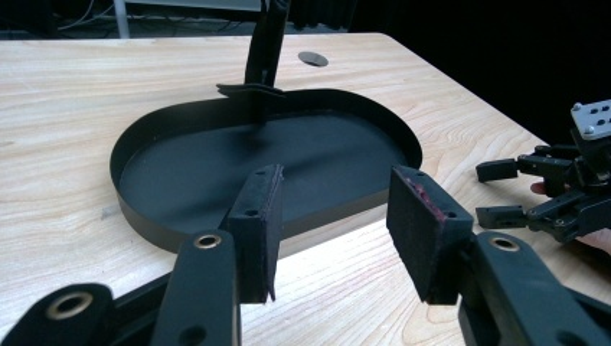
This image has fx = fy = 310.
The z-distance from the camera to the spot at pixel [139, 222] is 0.213 m.
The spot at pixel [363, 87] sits 0.470 m from the camera.
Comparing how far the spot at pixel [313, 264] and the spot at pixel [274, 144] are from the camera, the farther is the spot at pixel [274, 144].
